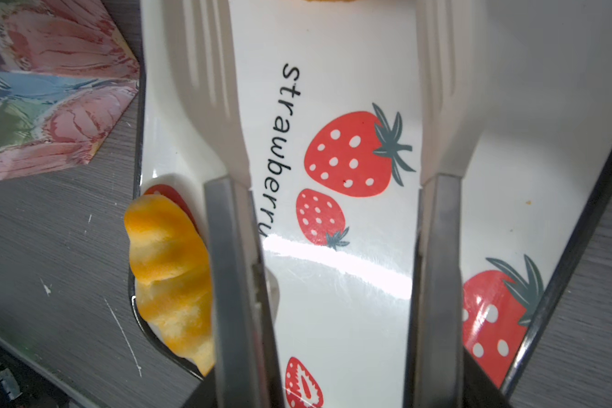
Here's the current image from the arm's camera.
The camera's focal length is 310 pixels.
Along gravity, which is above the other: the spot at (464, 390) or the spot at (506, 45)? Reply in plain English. The spot at (464, 390) is higher.
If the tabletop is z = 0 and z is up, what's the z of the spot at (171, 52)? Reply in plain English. Its height is 0.116 m.
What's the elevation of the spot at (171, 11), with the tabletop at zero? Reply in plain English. Its height is 0.113 m.
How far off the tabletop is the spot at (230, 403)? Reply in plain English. Its height is 0.128 m.
